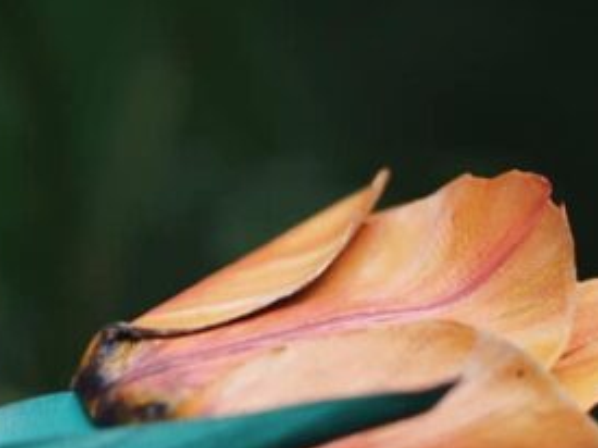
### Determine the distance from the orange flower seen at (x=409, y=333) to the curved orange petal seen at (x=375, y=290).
Approximately 0.018 meters.

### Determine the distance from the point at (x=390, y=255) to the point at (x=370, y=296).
Approximately 0.007 meters.

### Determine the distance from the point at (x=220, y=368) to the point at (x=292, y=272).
Approximately 0.020 meters.

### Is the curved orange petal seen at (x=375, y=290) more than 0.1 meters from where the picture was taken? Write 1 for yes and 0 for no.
1

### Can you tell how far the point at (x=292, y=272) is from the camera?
Approximately 0.294 meters.

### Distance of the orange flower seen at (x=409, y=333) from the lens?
Approximately 0.272 meters.

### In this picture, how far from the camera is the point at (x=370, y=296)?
Approximately 0.289 meters.

